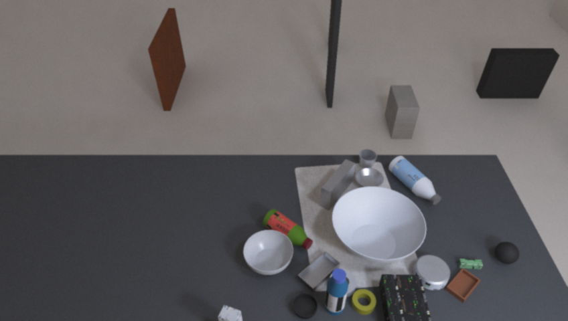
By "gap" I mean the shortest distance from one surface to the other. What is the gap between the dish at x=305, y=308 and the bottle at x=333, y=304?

0.017m.

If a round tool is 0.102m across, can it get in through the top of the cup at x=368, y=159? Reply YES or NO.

NO.

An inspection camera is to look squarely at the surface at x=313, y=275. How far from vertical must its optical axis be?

0 degrees.

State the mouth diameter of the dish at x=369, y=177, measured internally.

0.079m.

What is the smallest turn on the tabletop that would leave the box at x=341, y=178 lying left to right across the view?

55 degrees.

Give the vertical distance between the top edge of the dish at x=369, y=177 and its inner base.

0.017m.

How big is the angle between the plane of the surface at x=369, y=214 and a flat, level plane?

53 degrees.

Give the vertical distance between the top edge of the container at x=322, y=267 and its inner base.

0.017m.

